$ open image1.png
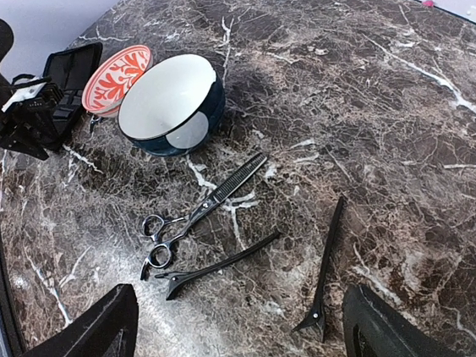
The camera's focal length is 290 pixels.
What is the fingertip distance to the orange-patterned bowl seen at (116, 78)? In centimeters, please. 38.2 cm
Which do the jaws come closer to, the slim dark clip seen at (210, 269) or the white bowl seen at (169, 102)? the slim dark clip
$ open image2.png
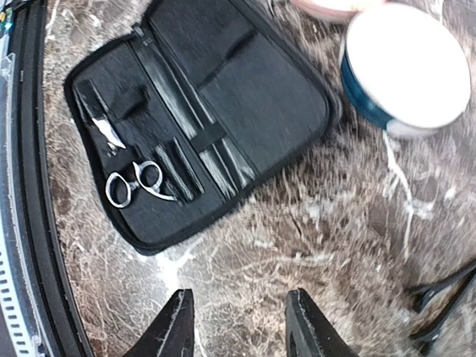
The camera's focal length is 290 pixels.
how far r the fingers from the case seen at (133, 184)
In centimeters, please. 17.4 cm
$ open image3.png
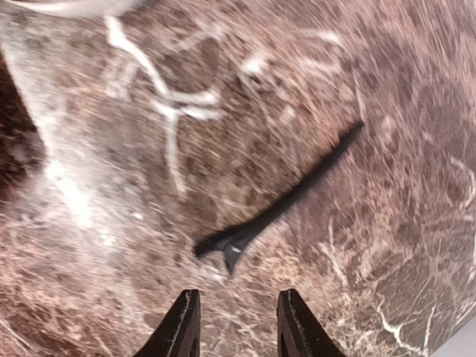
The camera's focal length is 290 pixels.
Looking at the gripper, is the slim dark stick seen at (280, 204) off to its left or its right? right
